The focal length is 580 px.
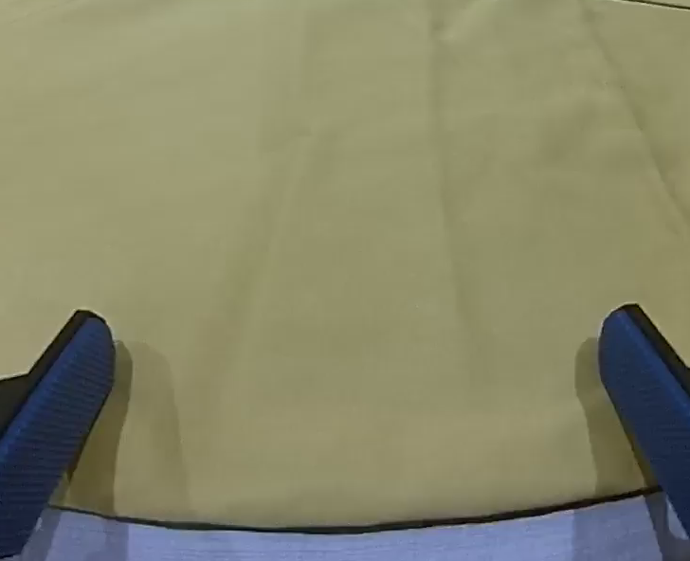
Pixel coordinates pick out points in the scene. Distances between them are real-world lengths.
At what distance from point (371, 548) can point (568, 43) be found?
0.529ft

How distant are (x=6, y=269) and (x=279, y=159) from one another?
0.07m

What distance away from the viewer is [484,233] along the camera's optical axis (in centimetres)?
13.1

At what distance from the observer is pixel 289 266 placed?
0.418ft

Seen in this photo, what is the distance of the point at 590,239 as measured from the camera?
0.13 m

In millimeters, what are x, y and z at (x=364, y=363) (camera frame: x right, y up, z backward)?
(4, -17, -115)

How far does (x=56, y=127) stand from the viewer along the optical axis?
0.15m

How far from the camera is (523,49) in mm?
168

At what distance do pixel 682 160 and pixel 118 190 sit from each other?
0.504 ft

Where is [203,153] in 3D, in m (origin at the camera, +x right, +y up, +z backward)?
(-0.037, 0.033, -0.147)

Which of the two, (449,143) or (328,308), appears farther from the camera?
(449,143)

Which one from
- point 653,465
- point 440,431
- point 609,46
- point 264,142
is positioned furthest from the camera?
point 609,46

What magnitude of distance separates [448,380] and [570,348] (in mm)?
27

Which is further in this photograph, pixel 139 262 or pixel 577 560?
pixel 139 262

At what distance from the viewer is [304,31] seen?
0.18m

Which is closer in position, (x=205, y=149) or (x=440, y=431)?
(x=440, y=431)

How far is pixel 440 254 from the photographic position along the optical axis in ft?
0.42

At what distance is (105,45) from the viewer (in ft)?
0.57

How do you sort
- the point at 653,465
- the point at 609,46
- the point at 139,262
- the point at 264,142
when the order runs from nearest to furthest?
the point at 653,465 < the point at 139,262 < the point at 264,142 < the point at 609,46

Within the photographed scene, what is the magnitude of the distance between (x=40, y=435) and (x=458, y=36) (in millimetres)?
162

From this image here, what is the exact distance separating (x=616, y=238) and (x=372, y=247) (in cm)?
5.8

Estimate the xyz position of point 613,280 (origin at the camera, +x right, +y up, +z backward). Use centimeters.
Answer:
(6.0, -0.2, -12.2)

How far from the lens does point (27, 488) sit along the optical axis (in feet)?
0.25
